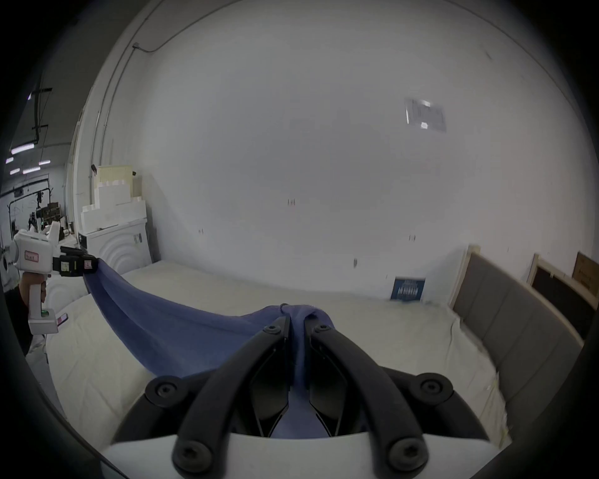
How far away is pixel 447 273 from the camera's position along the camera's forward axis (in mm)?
728

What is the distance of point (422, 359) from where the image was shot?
1.336 feet

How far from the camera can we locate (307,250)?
0.912 meters

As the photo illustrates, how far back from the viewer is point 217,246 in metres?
1.073

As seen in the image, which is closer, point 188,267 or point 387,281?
point 387,281

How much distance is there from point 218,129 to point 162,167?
641mm

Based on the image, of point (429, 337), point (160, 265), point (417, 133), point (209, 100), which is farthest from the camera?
point (160, 265)

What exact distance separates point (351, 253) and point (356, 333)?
0.391 m

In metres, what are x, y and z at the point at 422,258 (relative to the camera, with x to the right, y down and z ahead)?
(0.622, 0.095, 0.758)

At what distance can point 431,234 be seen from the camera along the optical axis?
72.1 cm

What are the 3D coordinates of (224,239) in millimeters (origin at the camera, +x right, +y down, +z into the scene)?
(-463, -3, 1043)

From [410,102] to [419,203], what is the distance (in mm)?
514

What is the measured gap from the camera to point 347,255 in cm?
86.3

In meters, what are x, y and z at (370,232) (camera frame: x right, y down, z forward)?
(0.337, -0.035, 0.807)

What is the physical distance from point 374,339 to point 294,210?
0.681 m

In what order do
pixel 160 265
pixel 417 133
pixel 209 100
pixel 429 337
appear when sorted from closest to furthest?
pixel 429 337 → pixel 417 133 → pixel 209 100 → pixel 160 265

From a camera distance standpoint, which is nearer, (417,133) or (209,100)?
(417,133)

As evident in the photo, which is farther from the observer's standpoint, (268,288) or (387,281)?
(268,288)

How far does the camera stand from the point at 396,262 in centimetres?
80.2

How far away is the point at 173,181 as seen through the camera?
3.542ft

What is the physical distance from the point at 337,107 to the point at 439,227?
0.768m

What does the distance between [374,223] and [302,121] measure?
0.615 m

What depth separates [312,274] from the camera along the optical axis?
0.936 meters
